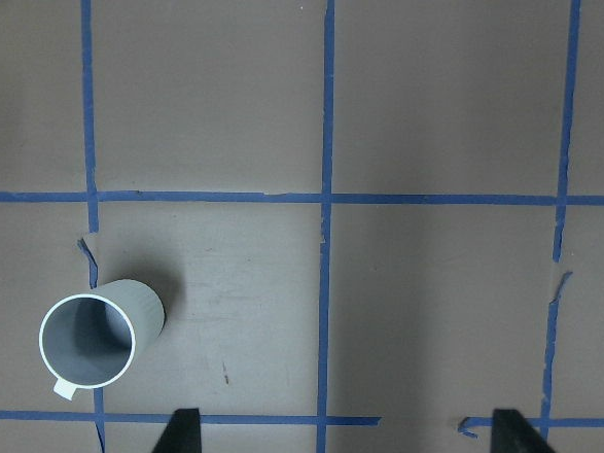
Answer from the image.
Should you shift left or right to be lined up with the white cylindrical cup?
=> For alignment with the white cylindrical cup, the direction of travel is left.
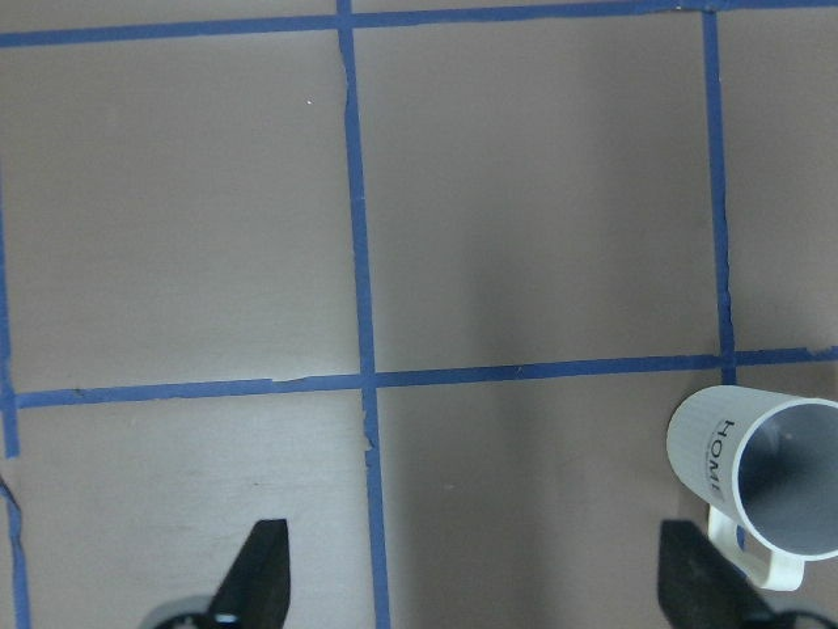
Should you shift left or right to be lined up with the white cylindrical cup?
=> For alignment with the white cylindrical cup, the direction of travel is right.
